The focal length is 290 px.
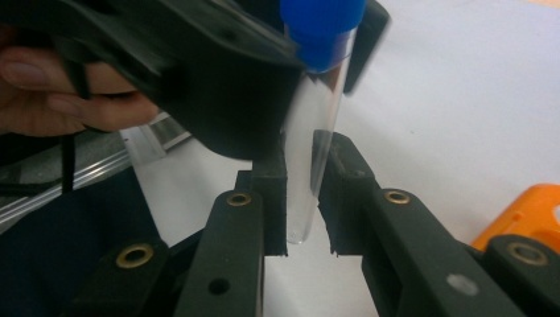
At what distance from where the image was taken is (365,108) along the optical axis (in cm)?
26.7

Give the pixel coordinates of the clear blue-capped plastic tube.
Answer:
(315, 126)

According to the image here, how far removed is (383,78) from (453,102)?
69 millimetres

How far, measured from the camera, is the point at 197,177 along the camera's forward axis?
239mm

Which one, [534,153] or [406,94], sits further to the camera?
[406,94]

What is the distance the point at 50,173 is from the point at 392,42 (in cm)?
137.6

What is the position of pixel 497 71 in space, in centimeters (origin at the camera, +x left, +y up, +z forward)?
(-21.3, 8.4, 27.8)

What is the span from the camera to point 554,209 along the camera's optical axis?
0.133 meters

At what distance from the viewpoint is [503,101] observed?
25.1 cm

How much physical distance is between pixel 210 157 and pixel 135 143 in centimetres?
8.4

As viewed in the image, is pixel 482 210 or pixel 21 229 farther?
pixel 21 229

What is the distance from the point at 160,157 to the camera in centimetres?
25.9

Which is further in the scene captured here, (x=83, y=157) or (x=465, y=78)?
(x=83, y=157)

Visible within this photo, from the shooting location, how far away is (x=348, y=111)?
0.268 m

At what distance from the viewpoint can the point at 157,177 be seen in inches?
9.64

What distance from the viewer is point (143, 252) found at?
0.060 m

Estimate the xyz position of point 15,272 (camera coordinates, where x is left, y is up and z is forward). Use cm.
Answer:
(22.0, -9.5, 23.8)

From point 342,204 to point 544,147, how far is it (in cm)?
22.9
